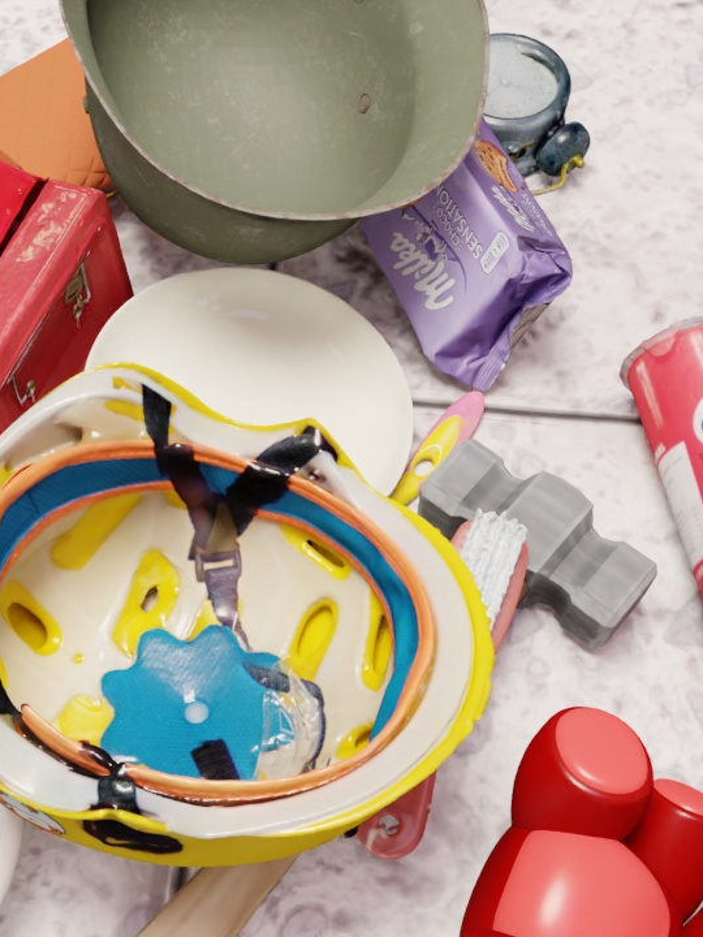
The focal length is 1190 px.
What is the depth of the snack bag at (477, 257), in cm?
70.5
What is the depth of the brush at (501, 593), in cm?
55.0
